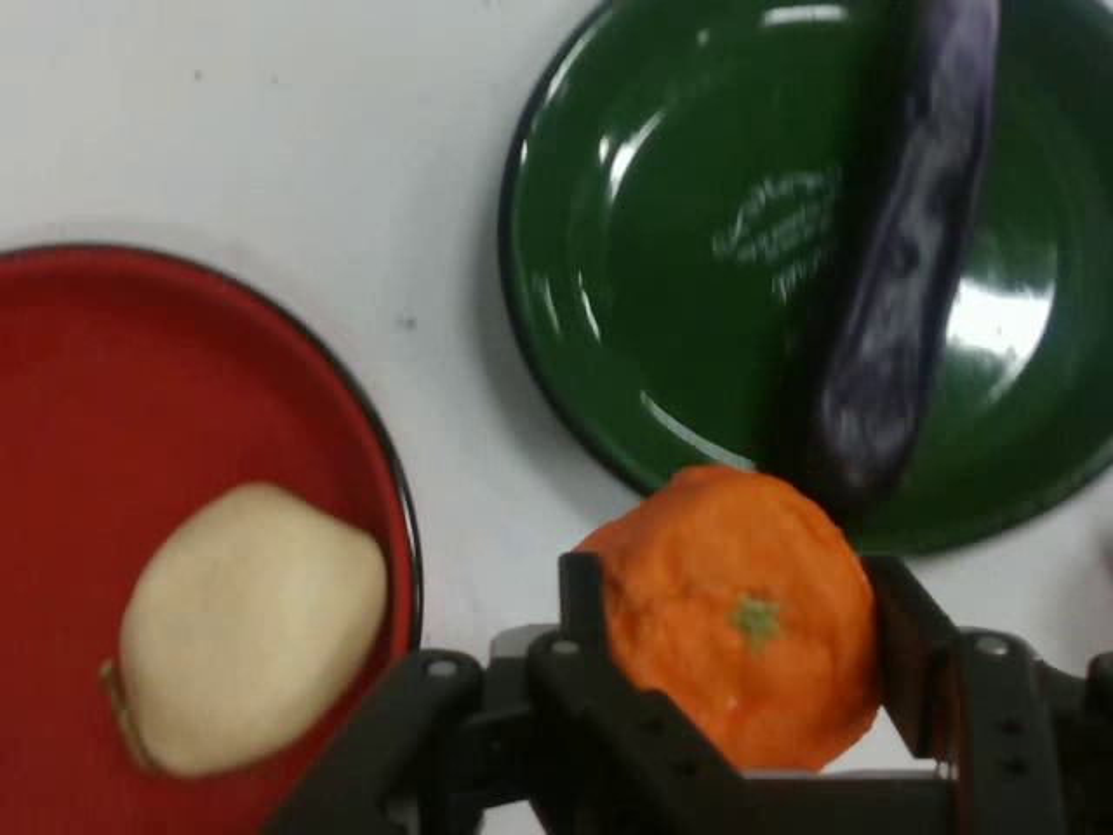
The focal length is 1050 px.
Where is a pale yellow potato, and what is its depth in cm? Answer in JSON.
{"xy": [244, 627], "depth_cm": 29.4}
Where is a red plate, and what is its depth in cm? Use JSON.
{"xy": [106, 435], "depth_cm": 37.1}
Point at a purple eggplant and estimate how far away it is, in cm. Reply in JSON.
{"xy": [898, 261], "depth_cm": 32.2}
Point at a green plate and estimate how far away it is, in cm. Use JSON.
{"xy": [696, 261], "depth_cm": 36.4}
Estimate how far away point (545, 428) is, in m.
0.36
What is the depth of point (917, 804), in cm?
10.6
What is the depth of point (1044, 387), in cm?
34.5
